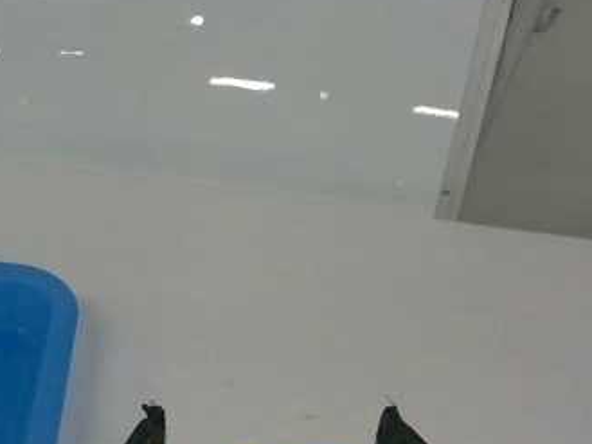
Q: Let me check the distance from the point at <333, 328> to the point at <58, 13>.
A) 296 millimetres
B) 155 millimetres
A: A
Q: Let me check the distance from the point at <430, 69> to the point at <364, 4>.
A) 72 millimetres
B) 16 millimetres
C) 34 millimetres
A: A
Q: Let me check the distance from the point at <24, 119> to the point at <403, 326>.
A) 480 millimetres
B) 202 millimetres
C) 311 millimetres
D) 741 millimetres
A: C
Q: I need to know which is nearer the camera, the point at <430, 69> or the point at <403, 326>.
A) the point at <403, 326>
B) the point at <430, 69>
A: A
